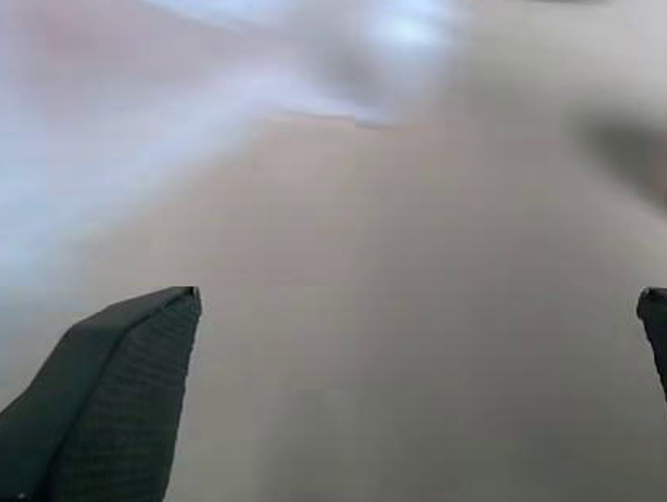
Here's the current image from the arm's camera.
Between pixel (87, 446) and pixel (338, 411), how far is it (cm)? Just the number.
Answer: 12.0
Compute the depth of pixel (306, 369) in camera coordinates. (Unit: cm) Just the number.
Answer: 19.0
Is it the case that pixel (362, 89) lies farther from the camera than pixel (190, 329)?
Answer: yep
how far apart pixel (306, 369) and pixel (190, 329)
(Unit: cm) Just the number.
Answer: 9.3
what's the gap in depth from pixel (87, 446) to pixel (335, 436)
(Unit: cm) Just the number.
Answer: 10.7
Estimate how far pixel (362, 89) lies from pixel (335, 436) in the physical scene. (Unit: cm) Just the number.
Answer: 20.2
